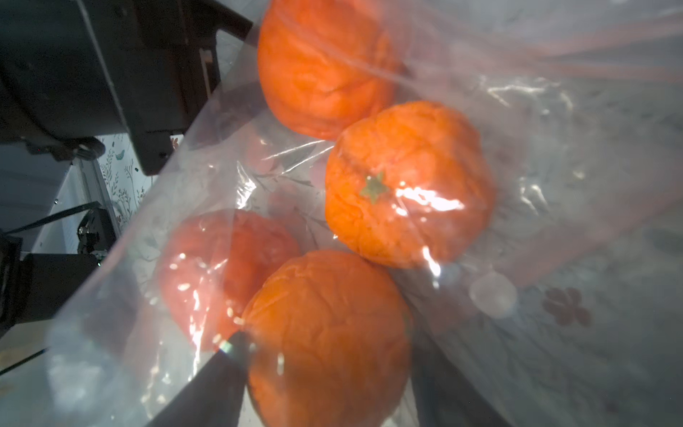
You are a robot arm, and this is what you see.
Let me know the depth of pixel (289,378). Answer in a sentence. From where the picture was taken, pixel (289,378) is about 7.0 centimetres away.
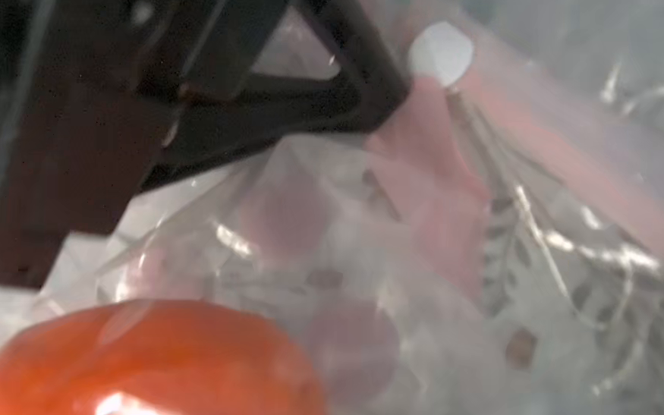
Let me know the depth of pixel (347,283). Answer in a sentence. From where the picture was taken, pixel (347,283) is about 15.0 centimetres away.
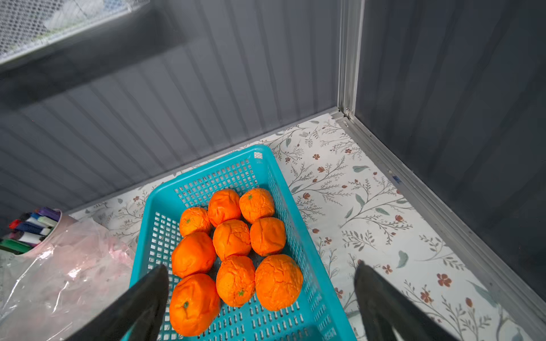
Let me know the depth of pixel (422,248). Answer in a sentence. From where the picture was taken, pixel (422,248) is about 30.3 centimetres away.
